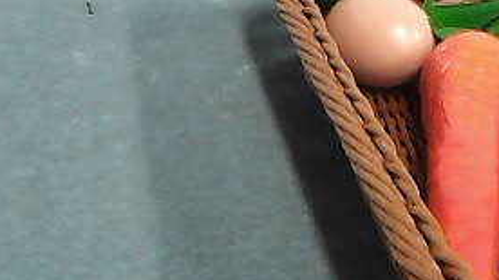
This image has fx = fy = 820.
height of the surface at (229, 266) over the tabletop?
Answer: 0.000 meters
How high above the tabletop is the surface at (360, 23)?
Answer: 0.047 meters
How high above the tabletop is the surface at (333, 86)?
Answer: 0.062 meters
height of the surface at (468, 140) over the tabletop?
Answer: 0.042 meters
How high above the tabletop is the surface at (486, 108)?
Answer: 0.044 meters
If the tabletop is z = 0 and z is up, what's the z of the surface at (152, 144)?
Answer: 0.000 meters
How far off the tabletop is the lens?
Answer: 0.209 meters
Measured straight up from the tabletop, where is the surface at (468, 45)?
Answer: 0.053 meters
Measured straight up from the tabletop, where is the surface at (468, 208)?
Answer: 0.037 meters
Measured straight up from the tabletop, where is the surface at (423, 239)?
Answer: 0.063 meters
